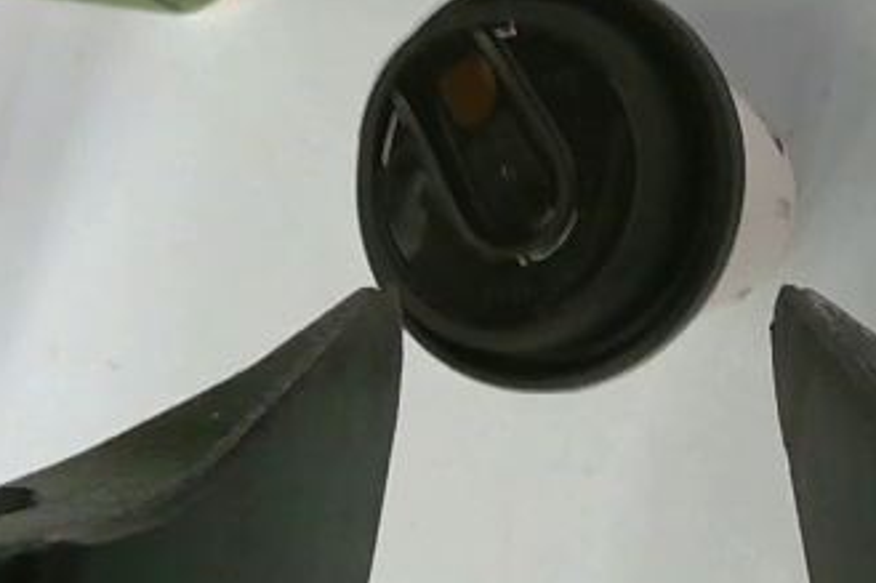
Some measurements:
Relative to the jaws, the side-to-side position of the black lid at (555, 161) is 6 mm to the left.
In the gripper's forward direction, the gap from the tips to the black lid at (555, 161) measures 52 mm.
